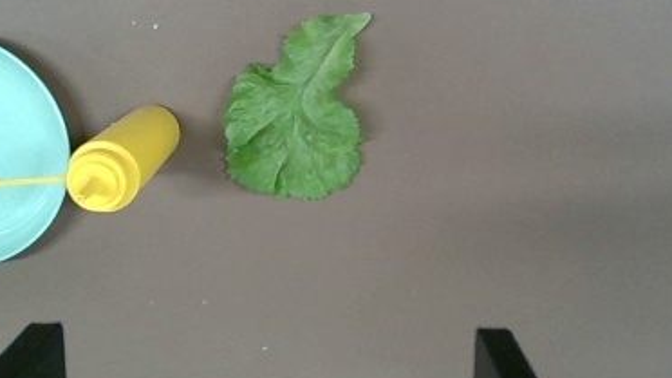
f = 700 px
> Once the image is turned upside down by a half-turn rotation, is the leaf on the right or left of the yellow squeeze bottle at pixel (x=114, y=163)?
left
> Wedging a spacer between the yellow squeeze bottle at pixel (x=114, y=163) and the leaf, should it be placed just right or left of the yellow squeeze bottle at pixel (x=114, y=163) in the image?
right
